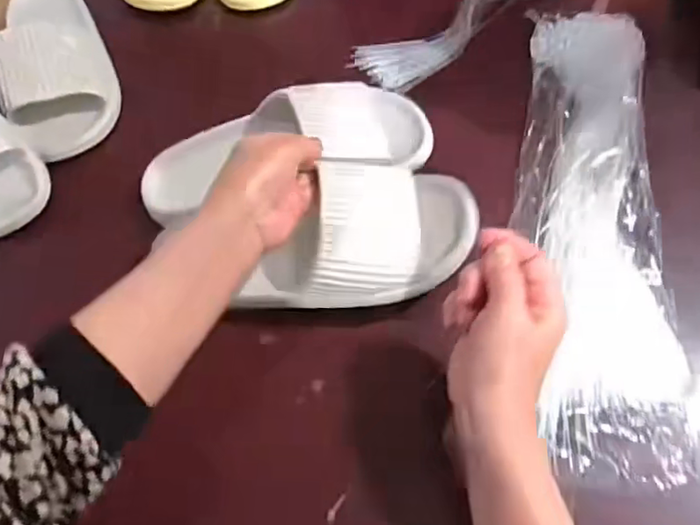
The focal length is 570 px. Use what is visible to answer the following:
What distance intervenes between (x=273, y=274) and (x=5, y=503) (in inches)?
9.39

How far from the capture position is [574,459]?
0.426m

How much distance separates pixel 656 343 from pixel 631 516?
0.700 m

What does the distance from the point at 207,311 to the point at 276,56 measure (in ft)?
1.291

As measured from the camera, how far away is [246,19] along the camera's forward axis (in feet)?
2.219

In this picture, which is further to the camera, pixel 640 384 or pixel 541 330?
pixel 640 384

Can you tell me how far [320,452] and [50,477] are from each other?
300mm

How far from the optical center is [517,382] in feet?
1.150

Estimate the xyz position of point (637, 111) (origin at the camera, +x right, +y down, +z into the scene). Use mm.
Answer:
(281, -150, 548)

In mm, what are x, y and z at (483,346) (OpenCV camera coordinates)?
(82, 50, 360)

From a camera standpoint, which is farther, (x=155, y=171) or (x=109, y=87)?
(x=109, y=87)

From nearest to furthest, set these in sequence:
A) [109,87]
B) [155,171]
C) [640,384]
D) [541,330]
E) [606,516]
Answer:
[541,330] < [640,384] < [155,171] < [109,87] < [606,516]

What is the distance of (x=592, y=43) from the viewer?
593mm

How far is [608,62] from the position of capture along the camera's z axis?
0.577 meters

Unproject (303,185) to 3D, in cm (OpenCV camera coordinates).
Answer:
(-3.6, -6.3, 44.5)

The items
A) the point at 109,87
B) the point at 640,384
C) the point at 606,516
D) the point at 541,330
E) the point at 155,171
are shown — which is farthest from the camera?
the point at 606,516

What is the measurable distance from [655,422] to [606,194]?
0.631 feet

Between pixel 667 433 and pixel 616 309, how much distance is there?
0.093m

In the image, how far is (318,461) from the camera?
569 mm

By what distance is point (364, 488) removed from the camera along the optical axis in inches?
21.96

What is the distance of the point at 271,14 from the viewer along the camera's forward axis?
0.685m

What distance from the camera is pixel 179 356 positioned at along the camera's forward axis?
35.5 cm

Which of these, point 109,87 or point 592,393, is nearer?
point 592,393
